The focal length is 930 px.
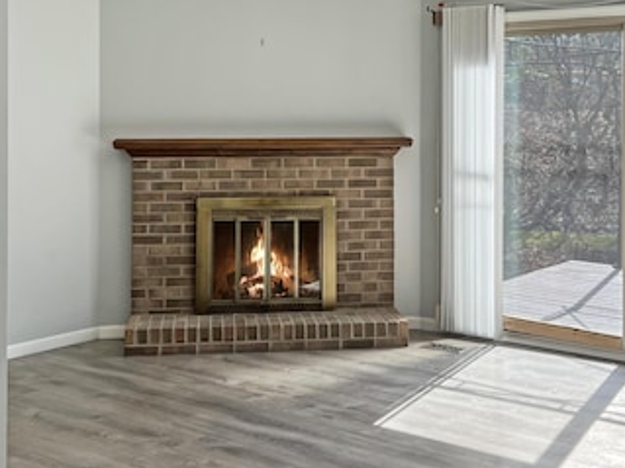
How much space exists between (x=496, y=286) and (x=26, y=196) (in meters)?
2.87

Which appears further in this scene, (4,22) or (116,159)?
(116,159)

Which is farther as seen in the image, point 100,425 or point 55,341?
point 55,341

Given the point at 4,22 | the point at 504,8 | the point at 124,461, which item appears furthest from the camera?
the point at 504,8

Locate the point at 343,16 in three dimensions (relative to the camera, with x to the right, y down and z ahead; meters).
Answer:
(0.20, -1.40, 5.88)

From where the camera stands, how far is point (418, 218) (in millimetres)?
6081

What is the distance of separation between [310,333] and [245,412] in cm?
121

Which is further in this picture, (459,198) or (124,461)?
(459,198)

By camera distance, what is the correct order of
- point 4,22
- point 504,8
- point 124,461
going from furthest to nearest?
point 504,8 → point 124,461 → point 4,22

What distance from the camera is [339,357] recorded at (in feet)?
17.8

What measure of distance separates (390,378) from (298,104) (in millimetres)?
1922

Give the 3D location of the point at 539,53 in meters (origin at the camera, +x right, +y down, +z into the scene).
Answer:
(1.39, -1.10, 5.56)

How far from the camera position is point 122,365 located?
532 cm

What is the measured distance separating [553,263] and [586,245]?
25cm

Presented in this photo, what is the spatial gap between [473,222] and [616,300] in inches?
38.3

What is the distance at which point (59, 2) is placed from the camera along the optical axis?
555cm

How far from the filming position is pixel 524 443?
4.01m

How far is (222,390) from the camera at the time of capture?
4.80 m

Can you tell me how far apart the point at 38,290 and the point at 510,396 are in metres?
2.81

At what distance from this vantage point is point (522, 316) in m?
5.80

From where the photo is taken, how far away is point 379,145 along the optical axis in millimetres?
5866

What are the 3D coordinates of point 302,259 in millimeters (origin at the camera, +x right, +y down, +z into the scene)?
(-59, 156, 5967)

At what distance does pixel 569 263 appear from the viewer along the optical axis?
18.3ft
